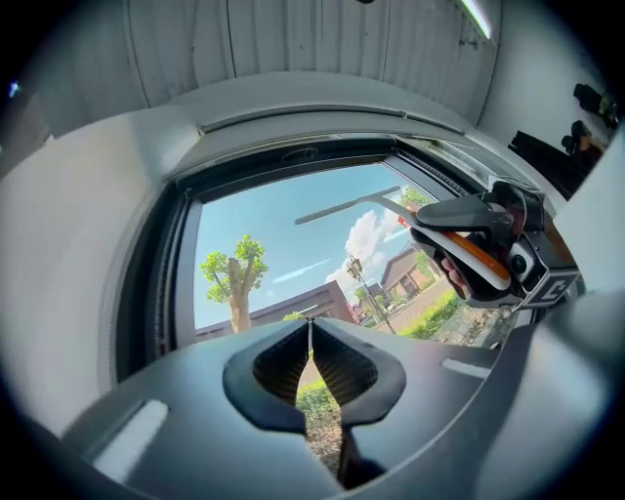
Question: Is the surface at (281, 154) less than 20 cm from the camera?
Answer: No

Question: Which one is farther, camera-wise: the surface at (321, 330) or the surface at (439, 228)?
Answer: surface at (439, 228)

Question: Is the surface at (425, 241) out past 30 cm from the camera?
Answer: No

Question: the depth at the surface at (448, 278)? Report lengths in centimetres. Just the number.
Answer: 13.0

